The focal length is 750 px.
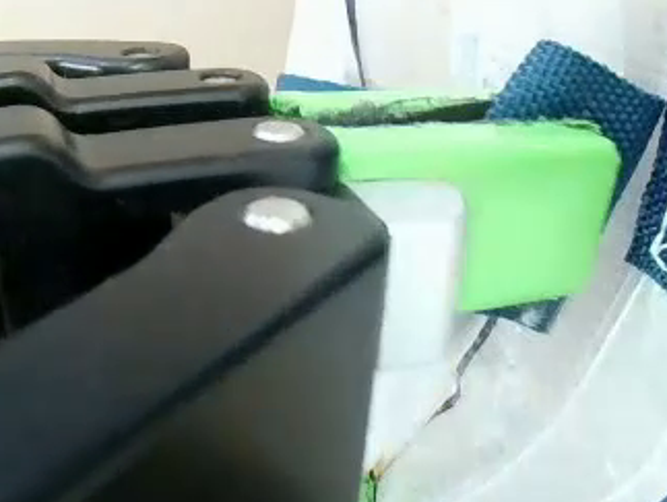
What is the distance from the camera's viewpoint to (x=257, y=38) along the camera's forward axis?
1.278 feet

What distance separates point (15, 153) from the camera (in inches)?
2.78

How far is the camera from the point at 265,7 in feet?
1.261

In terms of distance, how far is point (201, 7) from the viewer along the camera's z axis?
16.00 inches

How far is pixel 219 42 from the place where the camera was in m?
0.402

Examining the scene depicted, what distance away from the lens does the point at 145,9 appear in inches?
16.82
